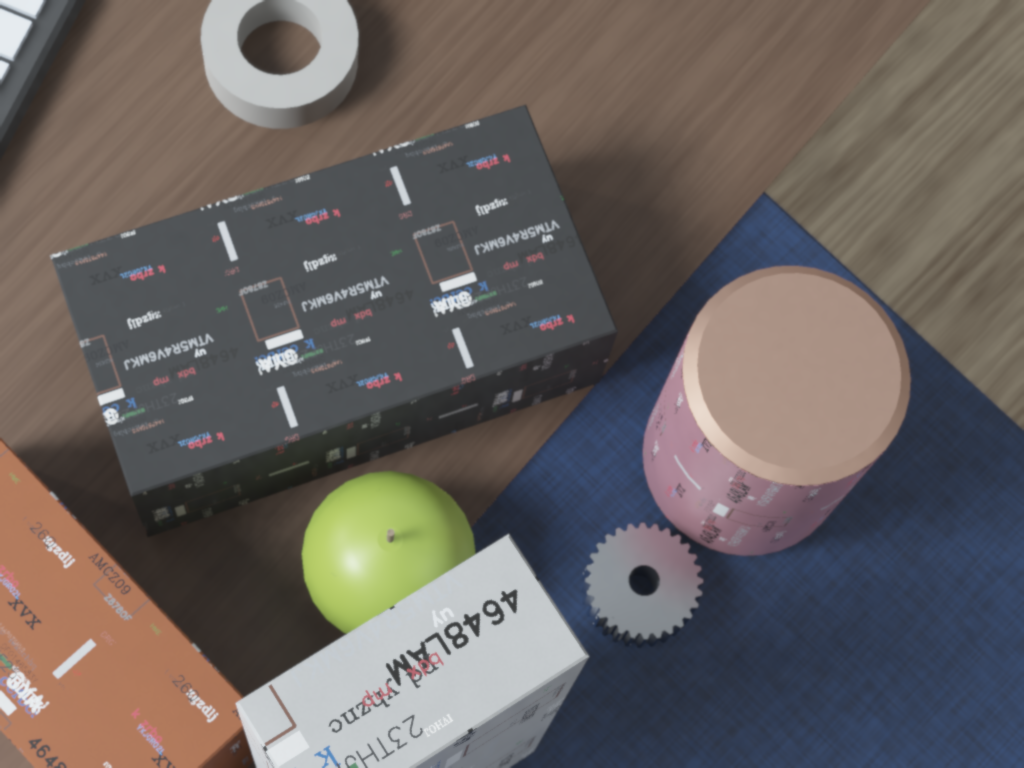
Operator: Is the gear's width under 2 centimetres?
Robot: No.
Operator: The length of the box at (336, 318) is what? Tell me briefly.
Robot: Measured end to end, the box at (336, 318) is approximately 17.3 centimetres.
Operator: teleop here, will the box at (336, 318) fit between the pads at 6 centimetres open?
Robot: No.
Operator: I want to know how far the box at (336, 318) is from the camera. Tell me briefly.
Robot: The box at (336, 318) lies at roughly 74.6 centimetres from the camera.
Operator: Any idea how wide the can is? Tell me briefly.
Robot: The can is roughly 7.0 centimetres across.
